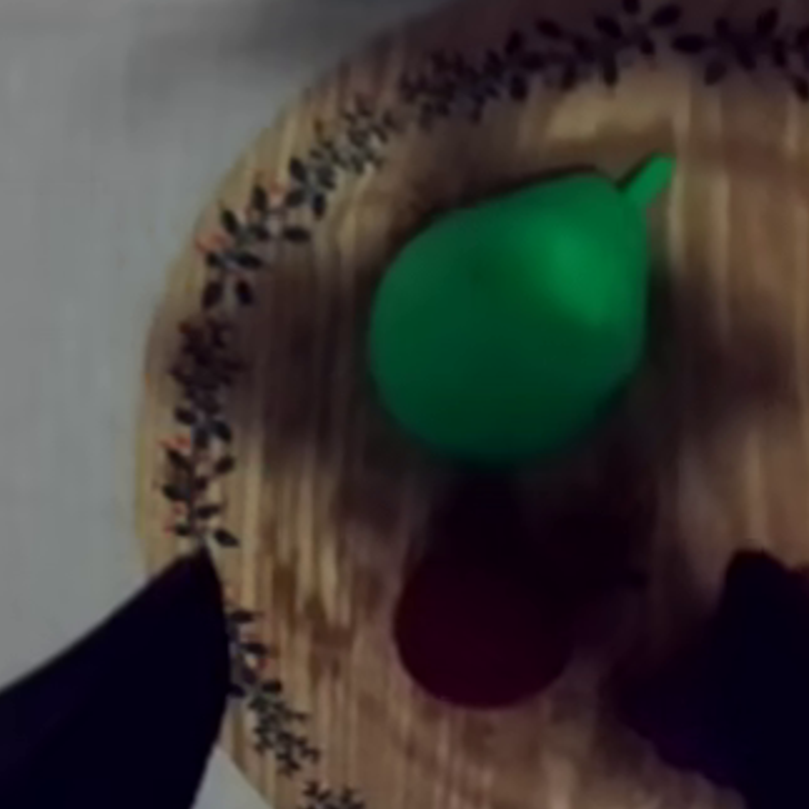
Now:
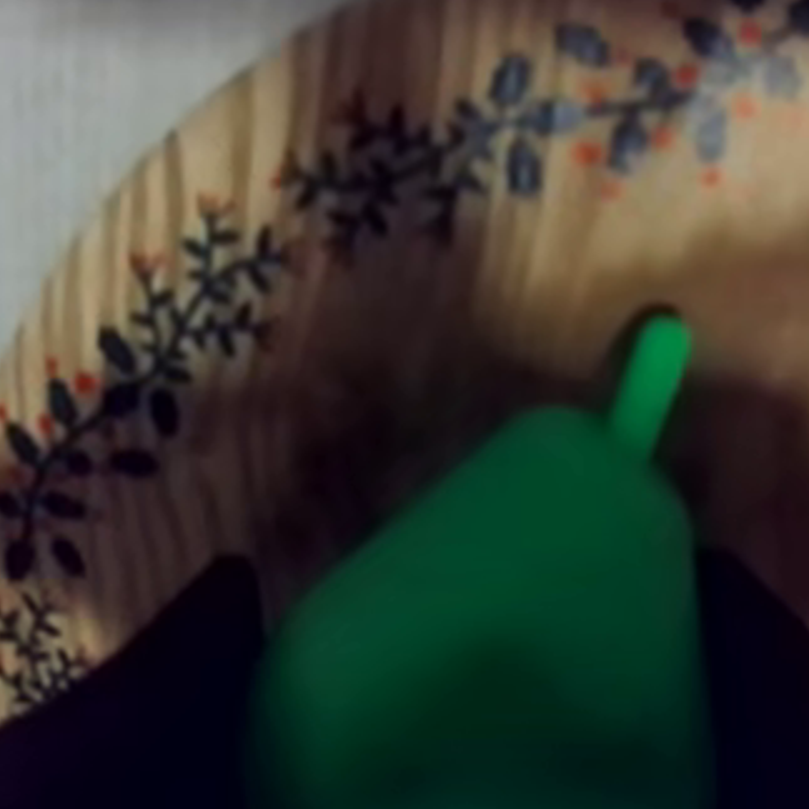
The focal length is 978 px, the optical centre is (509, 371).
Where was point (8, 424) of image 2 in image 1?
[224, 211]
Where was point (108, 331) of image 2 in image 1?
[295, 160]
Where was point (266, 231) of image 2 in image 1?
[388, 112]
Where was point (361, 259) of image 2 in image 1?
[435, 127]
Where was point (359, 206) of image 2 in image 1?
[436, 101]
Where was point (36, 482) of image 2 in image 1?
[235, 245]
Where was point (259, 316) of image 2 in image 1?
[379, 154]
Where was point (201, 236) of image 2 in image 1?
[354, 112]
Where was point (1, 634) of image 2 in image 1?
[186, 348]
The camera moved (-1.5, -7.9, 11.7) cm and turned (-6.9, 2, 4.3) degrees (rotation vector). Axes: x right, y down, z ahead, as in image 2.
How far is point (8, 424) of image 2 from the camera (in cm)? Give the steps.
Same point in image 1: (224, 211)
Lens distortion: too large to triangulate
Depth ≈ 14.0 cm
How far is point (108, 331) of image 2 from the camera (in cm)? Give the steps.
Same point in image 1: (295, 160)
Lens distortion: too large to triangulate
Depth ≈ 13.4 cm
